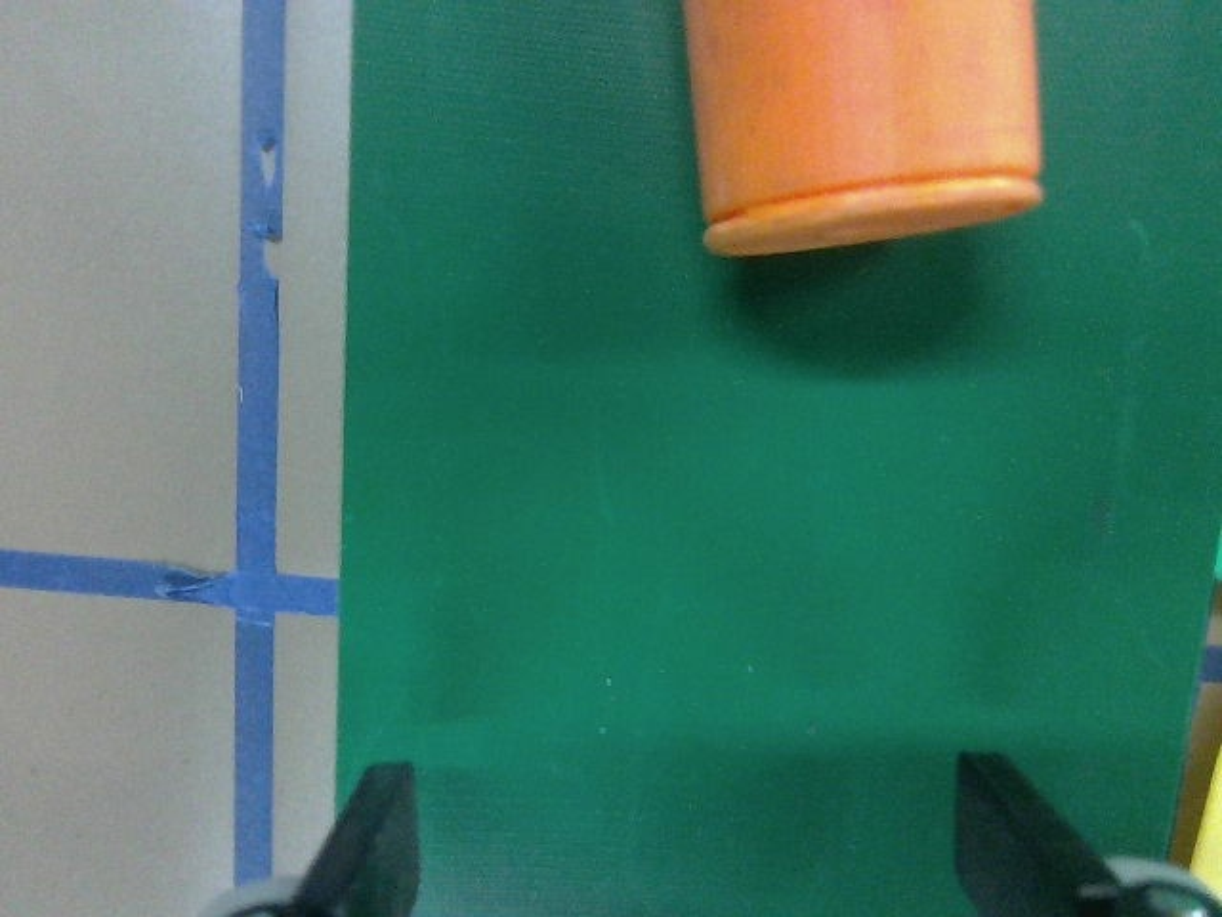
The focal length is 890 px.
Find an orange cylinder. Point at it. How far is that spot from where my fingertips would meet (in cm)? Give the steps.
Where the fingertips would meet: pixel (680, 778), depth ≈ 16.0 cm
Orange cylinder: pixel (860, 119), depth ≈ 11.3 cm
Ahead = object depth - fingertip depth = 11.3 - 16.0 = -4.7 cm
Right of the fingertips ≈ 1.9 cm
Down from the fingertips ≈ -10.1 cm
Distance = √(ahead² + right² + down²) = √((-4.7)² + 1.9² + (-10.1)²) = 11.3 cm
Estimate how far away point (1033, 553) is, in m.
0.150
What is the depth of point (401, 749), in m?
0.155
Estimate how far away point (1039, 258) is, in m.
0.143
